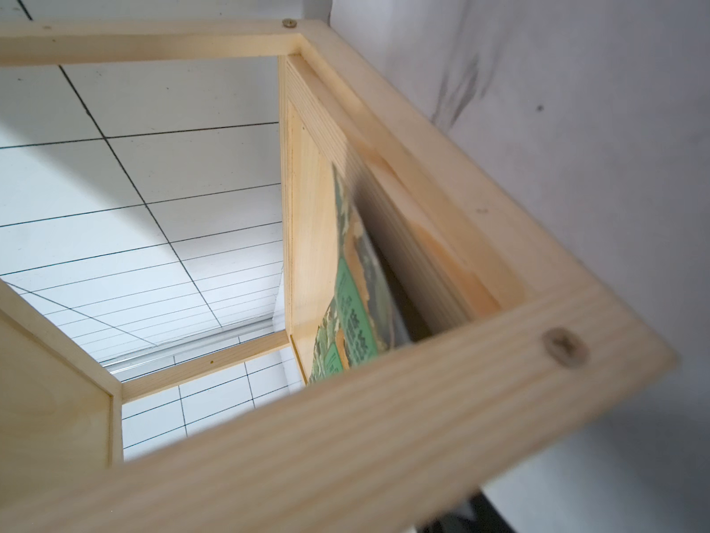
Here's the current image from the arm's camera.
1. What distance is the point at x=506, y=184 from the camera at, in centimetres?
8.5cm.
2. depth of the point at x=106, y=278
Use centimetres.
34.4cm.
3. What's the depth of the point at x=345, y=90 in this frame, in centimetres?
11.8cm.
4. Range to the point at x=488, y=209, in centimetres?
8.7cm.
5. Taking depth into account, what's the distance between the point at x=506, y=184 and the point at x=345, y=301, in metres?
0.063m.
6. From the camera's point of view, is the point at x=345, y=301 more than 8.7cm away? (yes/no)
Yes.
